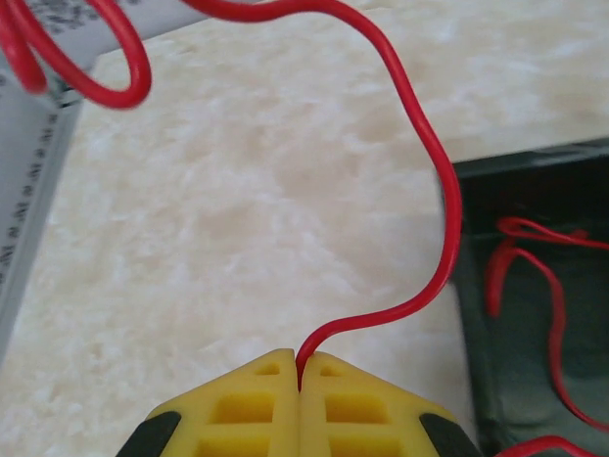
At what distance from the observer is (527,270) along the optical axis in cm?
23.0

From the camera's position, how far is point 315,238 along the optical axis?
0.942ft

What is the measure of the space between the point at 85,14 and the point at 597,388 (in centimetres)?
58.9

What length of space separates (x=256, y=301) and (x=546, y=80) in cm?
26.3

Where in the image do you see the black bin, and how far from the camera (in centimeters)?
[524,337], 21.7 centimeters

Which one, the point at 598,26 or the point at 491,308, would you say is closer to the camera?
the point at 491,308

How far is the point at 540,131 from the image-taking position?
0.866 feet

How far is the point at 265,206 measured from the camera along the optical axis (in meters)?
0.313

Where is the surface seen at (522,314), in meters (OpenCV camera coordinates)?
(0.125, 0.050, 0.222)

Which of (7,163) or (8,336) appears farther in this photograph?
(7,163)

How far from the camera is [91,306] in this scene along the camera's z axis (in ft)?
1.088

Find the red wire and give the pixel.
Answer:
(452, 219)

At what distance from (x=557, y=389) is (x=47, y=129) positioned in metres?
0.630

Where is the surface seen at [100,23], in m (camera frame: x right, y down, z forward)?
(-0.249, -0.249, 0.462)

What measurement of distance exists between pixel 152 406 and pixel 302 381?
9.80 inches

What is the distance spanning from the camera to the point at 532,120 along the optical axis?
0.882ft

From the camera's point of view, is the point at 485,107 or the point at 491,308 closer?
the point at 491,308

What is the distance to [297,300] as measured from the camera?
272 millimetres

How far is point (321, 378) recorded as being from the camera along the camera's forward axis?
0.252 ft
